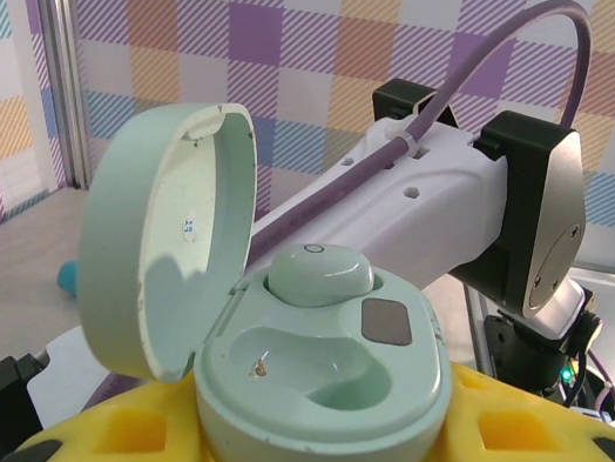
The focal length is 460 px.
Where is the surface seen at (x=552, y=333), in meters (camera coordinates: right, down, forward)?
(0.220, 0.092, 0.408)

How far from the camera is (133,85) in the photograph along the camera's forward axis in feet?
2.651

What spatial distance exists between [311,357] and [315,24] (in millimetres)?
713

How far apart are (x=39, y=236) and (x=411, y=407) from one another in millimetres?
758

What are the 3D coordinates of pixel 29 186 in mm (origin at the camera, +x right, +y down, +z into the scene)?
(-478, -77, 800)

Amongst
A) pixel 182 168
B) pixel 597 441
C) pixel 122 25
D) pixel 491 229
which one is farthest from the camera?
pixel 122 25

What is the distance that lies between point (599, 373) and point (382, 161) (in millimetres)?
525

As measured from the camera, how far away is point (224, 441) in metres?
0.063

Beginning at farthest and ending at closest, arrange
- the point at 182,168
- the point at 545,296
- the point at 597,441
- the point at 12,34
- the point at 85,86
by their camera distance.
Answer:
the point at 85,86
the point at 12,34
the point at 545,296
the point at 182,168
the point at 597,441

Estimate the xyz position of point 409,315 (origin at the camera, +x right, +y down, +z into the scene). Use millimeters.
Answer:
(18, 15, 83)

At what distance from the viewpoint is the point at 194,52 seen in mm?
759

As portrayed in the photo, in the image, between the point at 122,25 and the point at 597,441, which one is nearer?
the point at 597,441

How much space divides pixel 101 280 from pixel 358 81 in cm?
71.8

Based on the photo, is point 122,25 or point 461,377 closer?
point 461,377

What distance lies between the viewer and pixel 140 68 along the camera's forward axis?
79.1 centimetres

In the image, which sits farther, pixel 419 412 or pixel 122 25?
pixel 122 25

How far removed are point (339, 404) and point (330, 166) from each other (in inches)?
29.39

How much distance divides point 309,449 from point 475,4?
72.6 cm

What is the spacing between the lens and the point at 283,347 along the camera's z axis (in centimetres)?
7.6

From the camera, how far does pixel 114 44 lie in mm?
780

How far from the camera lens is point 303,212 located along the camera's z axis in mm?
173

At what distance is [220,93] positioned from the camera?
0.783m

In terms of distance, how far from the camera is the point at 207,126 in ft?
0.262
